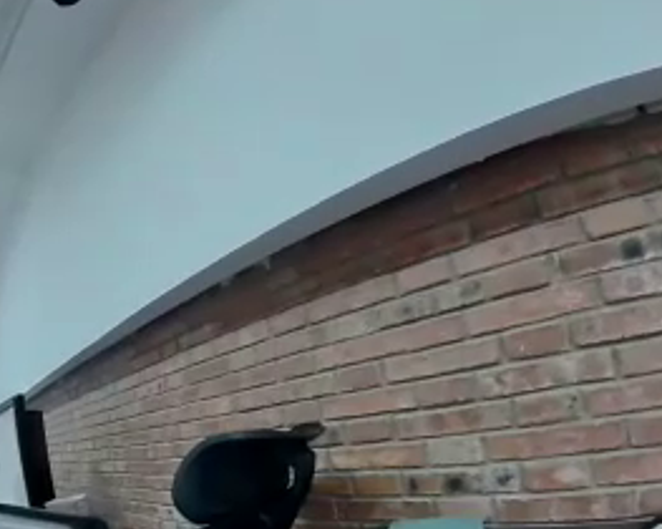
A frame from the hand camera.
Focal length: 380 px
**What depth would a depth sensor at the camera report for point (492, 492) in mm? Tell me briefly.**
Depth: 565 mm.

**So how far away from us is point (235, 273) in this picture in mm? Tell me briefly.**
Somewhere near 1062 mm.

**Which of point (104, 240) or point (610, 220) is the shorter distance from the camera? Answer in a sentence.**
It's point (610, 220).

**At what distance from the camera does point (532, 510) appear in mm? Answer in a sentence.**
That's 518 mm.

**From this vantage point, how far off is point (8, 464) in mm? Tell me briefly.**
Roughly 977 mm from the viewpoint.

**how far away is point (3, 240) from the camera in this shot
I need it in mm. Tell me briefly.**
Looks like 2738 mm.

